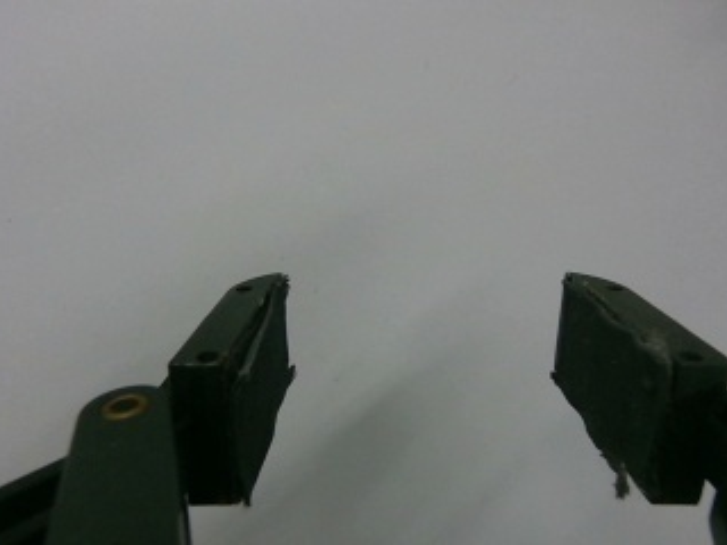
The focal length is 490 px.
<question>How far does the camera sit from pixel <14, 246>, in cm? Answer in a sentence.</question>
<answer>In this image, the depth of pixel <14, 246> is roughly 16.6 centimeters.</answer>
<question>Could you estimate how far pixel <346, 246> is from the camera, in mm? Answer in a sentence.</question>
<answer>Pixel <346, 246> is at a depth of 174 millimeters.</answer>
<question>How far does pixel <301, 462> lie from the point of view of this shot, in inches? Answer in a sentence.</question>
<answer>Looking through the camera, pixel <301, 462> is about 5.3 inches away.</answer>
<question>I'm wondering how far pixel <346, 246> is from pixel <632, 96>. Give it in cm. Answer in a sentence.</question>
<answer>Taking depth into account, pixel <632, 96> and pixel <346, 246> are 16.0 centimeters apart.</answer>
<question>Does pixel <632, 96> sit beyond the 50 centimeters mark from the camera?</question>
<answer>no</answer>
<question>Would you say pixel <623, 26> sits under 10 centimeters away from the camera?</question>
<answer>no</answer>
